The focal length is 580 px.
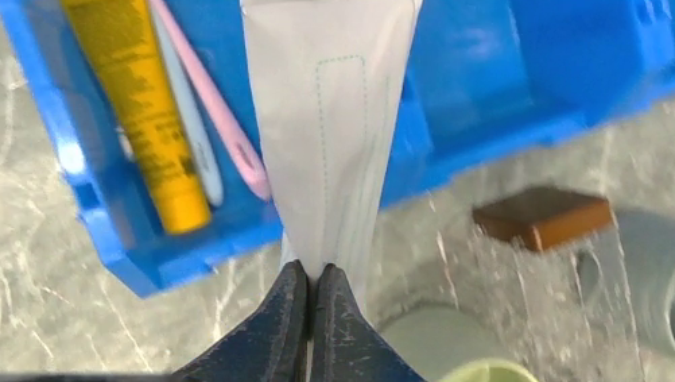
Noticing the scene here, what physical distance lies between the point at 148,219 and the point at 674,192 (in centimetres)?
40.5

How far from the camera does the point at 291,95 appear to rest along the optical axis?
0.121 m

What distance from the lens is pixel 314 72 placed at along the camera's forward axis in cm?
12.2

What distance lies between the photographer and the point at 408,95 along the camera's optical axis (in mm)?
282

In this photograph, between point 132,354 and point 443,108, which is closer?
point 132,354

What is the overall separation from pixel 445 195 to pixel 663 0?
17.7cm

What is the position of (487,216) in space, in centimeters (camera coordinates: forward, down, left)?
(40.0, 1.8, -10.3)

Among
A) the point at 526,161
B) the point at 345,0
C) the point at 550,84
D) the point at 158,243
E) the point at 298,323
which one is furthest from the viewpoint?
the point at 526,161

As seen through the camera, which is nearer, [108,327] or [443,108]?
[108,327]

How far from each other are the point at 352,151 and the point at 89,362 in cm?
30.7

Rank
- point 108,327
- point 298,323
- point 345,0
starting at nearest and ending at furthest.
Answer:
point 298,323 → point 345,0 → point 108,327

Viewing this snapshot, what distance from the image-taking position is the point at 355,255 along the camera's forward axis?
0.146 meters

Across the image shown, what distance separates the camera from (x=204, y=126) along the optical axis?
0.362 metres

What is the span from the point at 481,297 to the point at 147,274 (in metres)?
0.251

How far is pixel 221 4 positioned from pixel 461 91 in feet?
0.558

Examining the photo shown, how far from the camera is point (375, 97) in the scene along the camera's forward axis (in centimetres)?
13.2

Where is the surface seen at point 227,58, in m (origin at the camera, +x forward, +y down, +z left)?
(0.363, -0.081, 0.068)

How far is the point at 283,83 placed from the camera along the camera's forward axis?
12.0 cm

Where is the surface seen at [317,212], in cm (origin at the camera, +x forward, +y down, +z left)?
(13.1, 0.5, 0.5)

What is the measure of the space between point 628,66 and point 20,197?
1.179 feet

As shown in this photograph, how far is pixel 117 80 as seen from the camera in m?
0.330

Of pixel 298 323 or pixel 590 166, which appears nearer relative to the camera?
pixel 298 323

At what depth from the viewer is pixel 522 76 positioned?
16.43 inches
